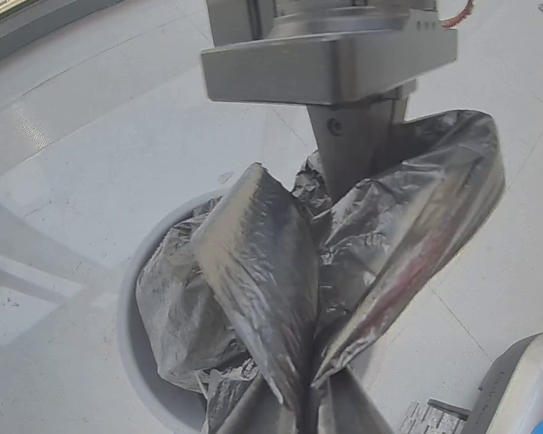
need distance pixel (137, 42) to pixel (302, 145)
Give it in inches. Leave out the unit. 17.2
Between pixel (35, 153) and pixel (89, 384), what's closest to the camera? pixel (89, 384)
Find the depth of pixel (533, 80). Give it in inches. Leave out the unit. 33.0
Work out which of pixel (31, 296) and pixel (302, 145) is closer to the camera. pixel (31, 296)
camera to pixel (137, 42) distance pls
Give it in inches. Leave out the unit. 24.9
Checking: how far is pixel (31, 296) from pixel (89, 384), in inches? Leave out the unit. 6.5
What's the depth to pixel (416, 387), in inches? Leave out the unit. 18.9
Give an estimate of the distance between pixel (35, 153) and pixel (416, 387). Give it in inches. Leave out the unit. 31.1
